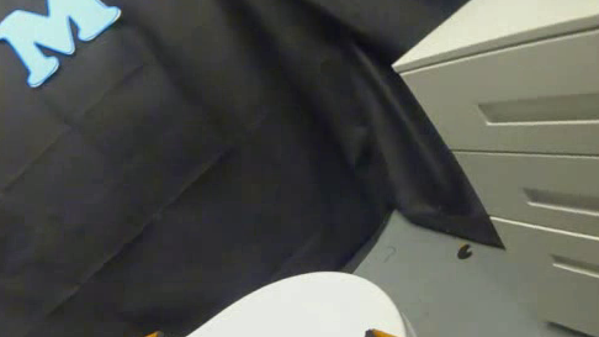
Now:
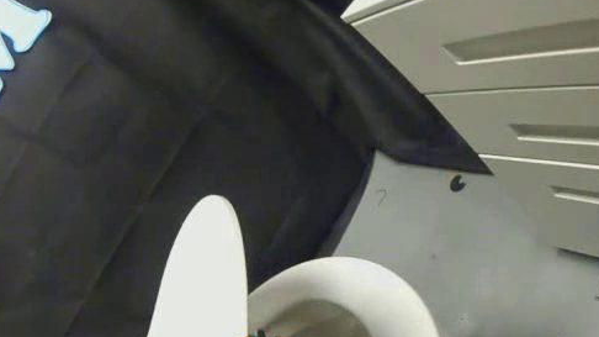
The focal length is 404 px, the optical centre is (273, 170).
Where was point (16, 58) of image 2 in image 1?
[77, 45]
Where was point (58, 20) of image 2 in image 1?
[125, 19]
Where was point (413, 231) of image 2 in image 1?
[413, 289]
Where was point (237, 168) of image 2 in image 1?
[259, 199]
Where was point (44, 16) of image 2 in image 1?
[114, 13]
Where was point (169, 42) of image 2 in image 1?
[225, 65]
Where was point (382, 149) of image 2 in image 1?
[400, 210]
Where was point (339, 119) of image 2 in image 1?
[366, 173]
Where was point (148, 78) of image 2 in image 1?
[197, 94]
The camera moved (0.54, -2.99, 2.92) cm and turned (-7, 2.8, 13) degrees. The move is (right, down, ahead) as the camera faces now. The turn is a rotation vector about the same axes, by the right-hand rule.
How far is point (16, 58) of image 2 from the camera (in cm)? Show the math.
In image 1: (77, 45)
Lens distortion: too large to triangulate
Depth by eye: about 93.1 cm
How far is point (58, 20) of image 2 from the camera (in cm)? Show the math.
In image 1: (125, 19)
Lens distortion: too large to triangulate
Depth by eye: about 97.5 cm
